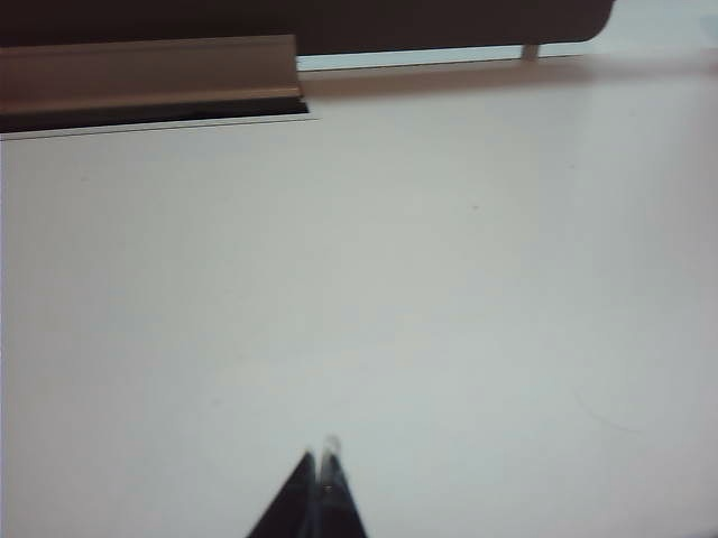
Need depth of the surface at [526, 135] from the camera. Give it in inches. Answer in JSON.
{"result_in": 19.7}
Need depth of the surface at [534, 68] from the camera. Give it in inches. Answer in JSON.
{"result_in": 26.1}
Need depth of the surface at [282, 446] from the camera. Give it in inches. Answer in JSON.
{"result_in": 9.0}
